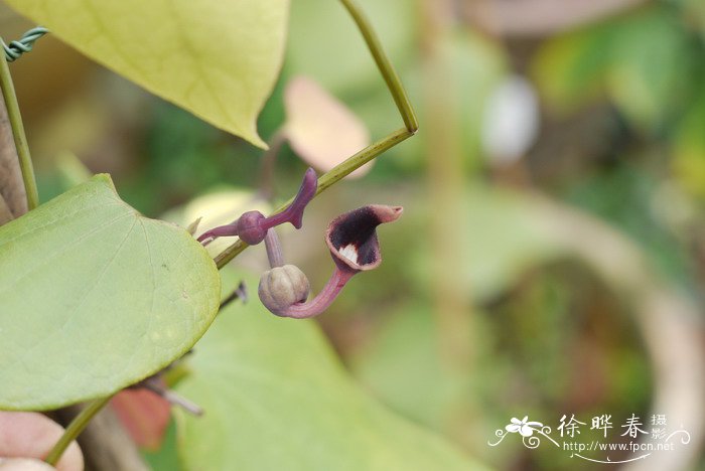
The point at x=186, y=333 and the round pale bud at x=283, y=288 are 18 mm apart.
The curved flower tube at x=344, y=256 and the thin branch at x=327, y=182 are 14 mm apart.
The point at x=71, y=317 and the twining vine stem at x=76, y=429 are 43 mm apart.
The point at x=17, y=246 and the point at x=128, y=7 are 46 mm apart.
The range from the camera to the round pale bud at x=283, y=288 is 208 mm.
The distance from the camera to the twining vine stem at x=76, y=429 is 236 mm.
